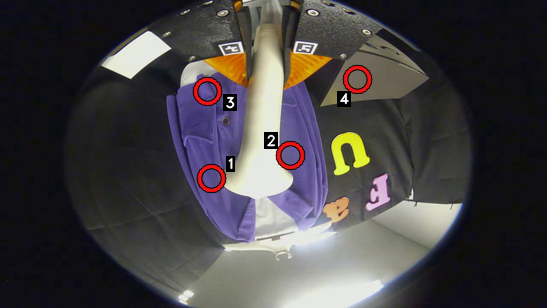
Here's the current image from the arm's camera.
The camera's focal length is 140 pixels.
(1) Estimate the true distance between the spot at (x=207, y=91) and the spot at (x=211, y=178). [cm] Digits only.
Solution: 28.2
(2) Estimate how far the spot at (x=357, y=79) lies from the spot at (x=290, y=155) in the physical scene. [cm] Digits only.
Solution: 33.0
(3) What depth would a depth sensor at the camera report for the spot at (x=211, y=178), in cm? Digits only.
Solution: 35.3
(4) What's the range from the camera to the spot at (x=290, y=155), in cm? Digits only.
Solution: 34.7
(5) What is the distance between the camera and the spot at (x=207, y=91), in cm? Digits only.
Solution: 34.0
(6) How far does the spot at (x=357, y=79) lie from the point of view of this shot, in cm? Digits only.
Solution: 30.4
